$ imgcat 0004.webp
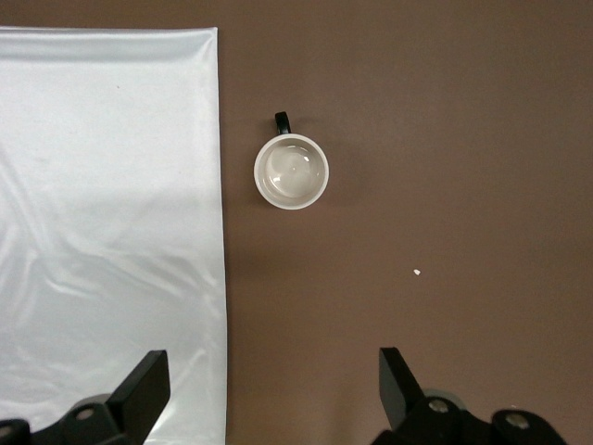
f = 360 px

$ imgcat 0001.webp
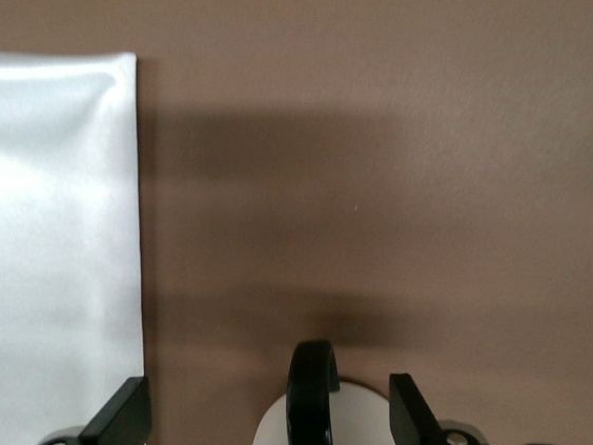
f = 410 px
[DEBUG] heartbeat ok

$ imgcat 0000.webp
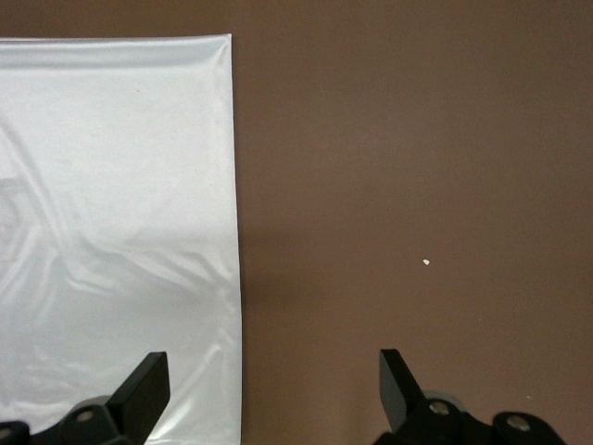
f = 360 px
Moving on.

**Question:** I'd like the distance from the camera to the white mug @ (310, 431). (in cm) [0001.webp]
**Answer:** Around 14.6 cm

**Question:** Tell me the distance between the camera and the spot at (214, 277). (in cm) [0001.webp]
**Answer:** Around 22.1 cm

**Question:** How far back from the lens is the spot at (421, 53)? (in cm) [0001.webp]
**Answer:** Around 19.1 cm

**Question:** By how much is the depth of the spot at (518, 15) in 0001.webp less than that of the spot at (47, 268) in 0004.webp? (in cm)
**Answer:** 39.6 cm

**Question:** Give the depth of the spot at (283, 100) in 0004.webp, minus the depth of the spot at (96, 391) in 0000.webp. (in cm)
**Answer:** -9.3 cm

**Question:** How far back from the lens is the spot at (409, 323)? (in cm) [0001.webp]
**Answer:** Around 21.4 cm

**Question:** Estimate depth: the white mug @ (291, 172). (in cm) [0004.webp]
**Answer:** Around 54.4 cm

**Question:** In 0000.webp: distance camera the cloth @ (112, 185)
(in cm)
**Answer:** Around 58.0 cm

